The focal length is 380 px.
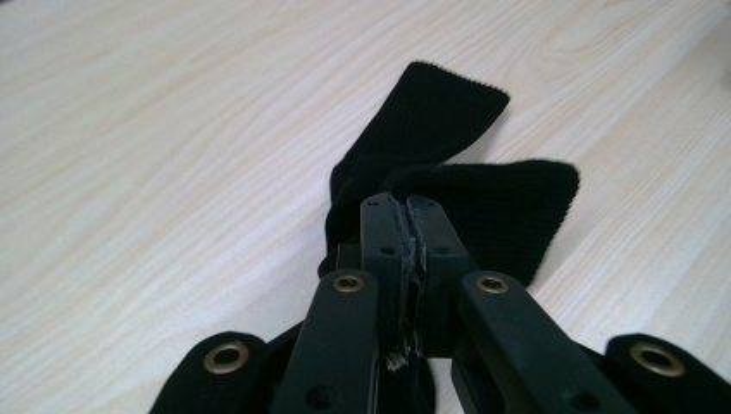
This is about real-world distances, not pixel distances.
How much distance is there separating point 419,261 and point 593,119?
0.227 m

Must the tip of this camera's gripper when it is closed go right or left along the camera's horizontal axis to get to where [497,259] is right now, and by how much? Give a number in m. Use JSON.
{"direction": "right", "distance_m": 0.055}

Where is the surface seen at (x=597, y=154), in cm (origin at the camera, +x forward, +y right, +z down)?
(23.7, 14.8, -3.4)

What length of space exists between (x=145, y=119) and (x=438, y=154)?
19.9cm

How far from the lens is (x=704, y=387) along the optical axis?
53 millimetres

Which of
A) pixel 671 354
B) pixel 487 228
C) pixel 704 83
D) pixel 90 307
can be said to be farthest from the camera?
pixel 704 83

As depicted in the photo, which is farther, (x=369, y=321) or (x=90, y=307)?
(x=90, y=307)

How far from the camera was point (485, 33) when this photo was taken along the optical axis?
288mm

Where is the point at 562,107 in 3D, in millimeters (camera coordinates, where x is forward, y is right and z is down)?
(254, 135, -68)

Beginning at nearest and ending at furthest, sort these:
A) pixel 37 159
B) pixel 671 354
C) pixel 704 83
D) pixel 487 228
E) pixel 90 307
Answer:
1. pixel 671 354
2. pixel 487 228
3. pixel 90 307
4. pixel 37 159
5. pixel 704 83

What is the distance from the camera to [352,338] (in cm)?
6.0

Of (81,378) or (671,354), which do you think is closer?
(671,354)

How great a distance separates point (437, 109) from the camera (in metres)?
0.243

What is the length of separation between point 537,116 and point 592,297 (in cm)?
12.2

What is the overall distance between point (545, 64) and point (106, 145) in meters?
0.311

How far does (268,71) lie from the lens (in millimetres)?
272

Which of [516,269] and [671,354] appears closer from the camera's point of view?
[671,354]

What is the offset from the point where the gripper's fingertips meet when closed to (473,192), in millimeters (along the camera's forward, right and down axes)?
(54, 39, -14)

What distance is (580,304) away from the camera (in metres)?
0.196

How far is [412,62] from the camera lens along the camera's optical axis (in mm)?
263

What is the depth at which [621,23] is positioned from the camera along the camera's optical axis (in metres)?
0.290

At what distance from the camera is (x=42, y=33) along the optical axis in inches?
11.54

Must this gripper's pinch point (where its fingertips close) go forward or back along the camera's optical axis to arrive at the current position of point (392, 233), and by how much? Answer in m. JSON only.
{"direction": "back", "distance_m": 0.020}

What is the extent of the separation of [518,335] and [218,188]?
0.683 feet

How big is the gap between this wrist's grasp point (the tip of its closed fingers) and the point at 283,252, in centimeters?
11.4

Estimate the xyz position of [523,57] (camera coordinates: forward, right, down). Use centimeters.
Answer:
(27.5, 11.6, -11.1)
